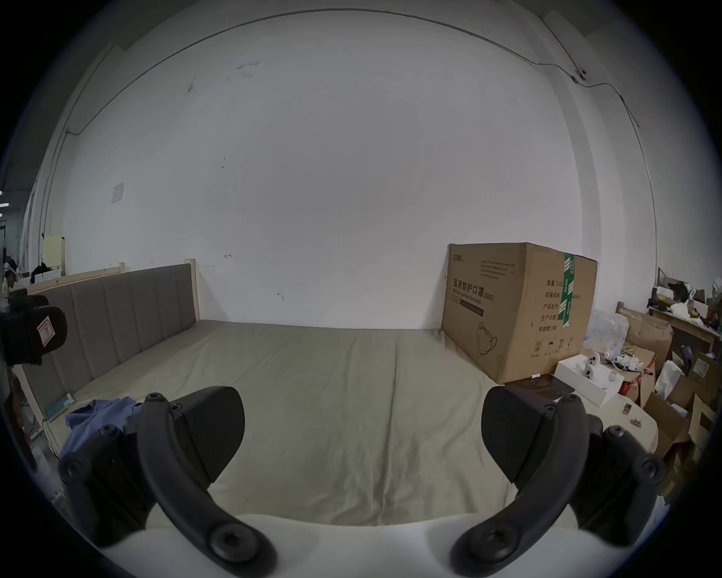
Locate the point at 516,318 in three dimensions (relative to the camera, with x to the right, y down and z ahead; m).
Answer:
(0.503, 0.094, 0.570)

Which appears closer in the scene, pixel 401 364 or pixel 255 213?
pixel 401 364

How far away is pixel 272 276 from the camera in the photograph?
3.578 feet

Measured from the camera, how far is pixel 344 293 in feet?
3.69

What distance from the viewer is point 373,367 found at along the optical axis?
743 mm

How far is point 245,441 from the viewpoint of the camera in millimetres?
353

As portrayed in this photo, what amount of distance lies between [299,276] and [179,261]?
0.85m

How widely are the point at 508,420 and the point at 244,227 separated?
4.138ft

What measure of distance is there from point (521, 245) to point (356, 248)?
0.76 metres

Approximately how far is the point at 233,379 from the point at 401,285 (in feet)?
2.95

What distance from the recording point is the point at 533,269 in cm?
53.5

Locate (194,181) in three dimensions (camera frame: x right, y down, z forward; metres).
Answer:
(-1.043, -0.674, 0.953)

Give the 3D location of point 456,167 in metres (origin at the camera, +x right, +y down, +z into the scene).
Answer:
(0.546, -0.695, 1.014)

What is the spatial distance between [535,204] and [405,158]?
0.93m

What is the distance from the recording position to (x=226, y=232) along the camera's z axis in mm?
1031

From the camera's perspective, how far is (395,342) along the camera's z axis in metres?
0.96

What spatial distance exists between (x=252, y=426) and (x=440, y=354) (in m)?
0.75

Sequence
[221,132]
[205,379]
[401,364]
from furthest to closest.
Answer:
[221,132] → [401,364] → [205,379]

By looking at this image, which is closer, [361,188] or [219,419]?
[219,419]

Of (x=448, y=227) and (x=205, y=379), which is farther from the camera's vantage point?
(x=448, y=227)

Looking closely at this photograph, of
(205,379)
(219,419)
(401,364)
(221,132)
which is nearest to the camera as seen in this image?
(219,419)

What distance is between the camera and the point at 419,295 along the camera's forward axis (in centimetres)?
114.9

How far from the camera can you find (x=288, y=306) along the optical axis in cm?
112.3
